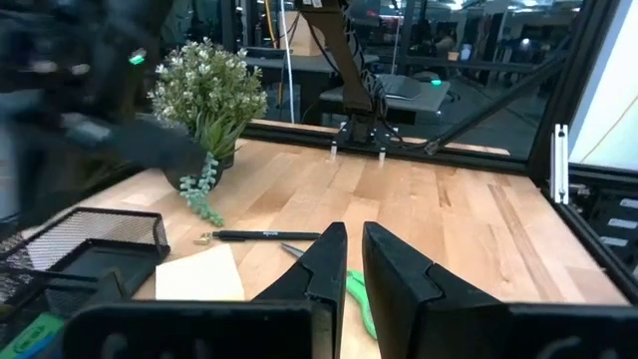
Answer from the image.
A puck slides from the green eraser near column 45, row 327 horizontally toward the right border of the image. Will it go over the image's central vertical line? yes
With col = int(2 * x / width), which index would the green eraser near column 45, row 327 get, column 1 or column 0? column 0
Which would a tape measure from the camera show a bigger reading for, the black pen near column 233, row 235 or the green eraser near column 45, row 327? the black pen
